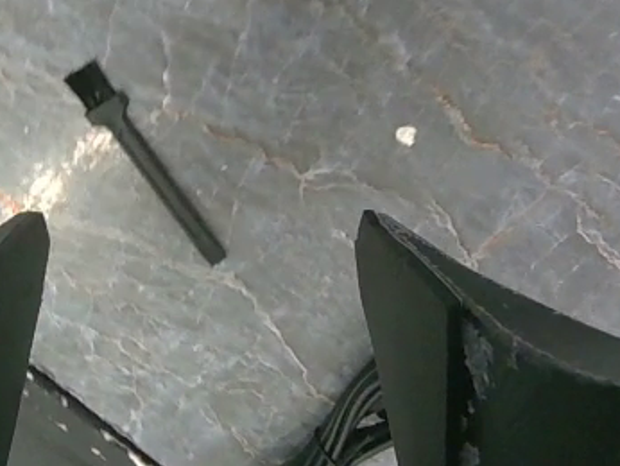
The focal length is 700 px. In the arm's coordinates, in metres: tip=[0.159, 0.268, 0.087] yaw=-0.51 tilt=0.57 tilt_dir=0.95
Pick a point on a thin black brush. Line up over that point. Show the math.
Thin black brush: at (147, 162)
Spot straight below the gripper: (186, 124)
Gap right in the picture ≈ -0.013 m
Gap up in the picture ≈ -0.012 m
Picture right, in the arm's axes = (cos(yaw), sin(yaw)) = (cos(-0.51), sin(-0.51)) = (0.873, -0.488)
Picture up, in the arm's axes = (-sin(yaw), cos(yaw)) = (0.488, 0.873)
Move = gap right · picture right + gap up · picture up = -0.013 · (0.873, -0.488) + (-0.012) · (0.488, 0.873) = (-0.017, -0.004) m
New position = tip + move = (0.159, 0.268) + (-0.017, -0.004) = (0.142, 0.264) m
Length of the move = √((-0.017)² + (-0.004)²) = 0.017 m
Already lined up (within 0.02 m)? 0.017 < 0.02, so yes
